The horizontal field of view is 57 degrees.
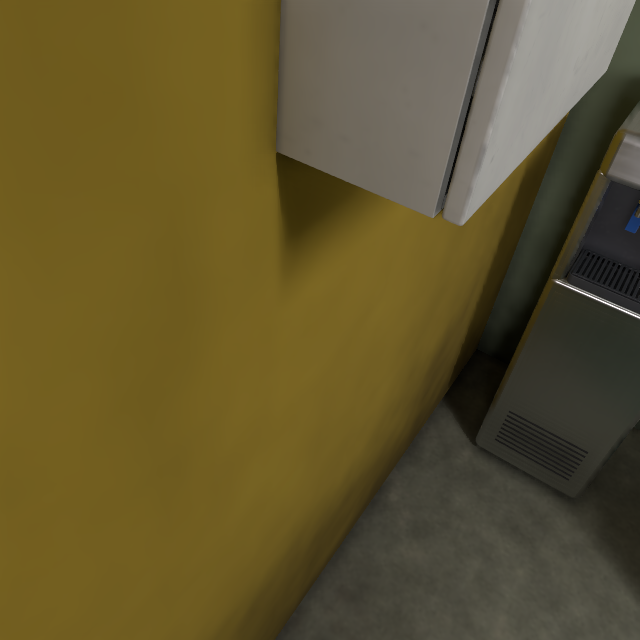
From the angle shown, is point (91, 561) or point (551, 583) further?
point (551, 583)

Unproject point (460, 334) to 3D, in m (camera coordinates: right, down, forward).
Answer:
(0.370, 0.038, 1.568)

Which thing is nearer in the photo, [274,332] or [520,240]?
[274,332]

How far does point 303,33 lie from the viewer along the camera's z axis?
1.212 feet

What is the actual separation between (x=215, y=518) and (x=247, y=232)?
1.206ft

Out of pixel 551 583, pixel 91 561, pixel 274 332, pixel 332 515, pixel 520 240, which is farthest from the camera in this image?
pixel 520 240

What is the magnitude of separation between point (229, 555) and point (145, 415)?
0.40 meters

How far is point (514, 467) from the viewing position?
5.512 ft

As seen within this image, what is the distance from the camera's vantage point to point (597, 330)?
4.189ft

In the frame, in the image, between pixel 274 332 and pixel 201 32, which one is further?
pixel 274 332

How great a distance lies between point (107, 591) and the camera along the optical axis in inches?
20.82

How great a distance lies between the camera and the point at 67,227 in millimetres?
306

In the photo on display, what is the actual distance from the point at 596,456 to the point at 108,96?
148.6 cm

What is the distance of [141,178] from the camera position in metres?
0.34

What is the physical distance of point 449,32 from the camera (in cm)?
31.9

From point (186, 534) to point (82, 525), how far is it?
193 mm

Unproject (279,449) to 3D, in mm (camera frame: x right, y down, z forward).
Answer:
(-51, 163, 750)

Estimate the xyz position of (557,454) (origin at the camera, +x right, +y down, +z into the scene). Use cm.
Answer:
(61.5, 34.8, 154.1)

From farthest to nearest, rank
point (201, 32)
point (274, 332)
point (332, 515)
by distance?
point (332, 515) → point (274, 332) → point (201, 32)

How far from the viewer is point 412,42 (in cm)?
33.3

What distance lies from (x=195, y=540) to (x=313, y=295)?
0.977ft

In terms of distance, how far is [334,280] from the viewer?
649mm

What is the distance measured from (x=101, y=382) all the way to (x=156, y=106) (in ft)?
0.58
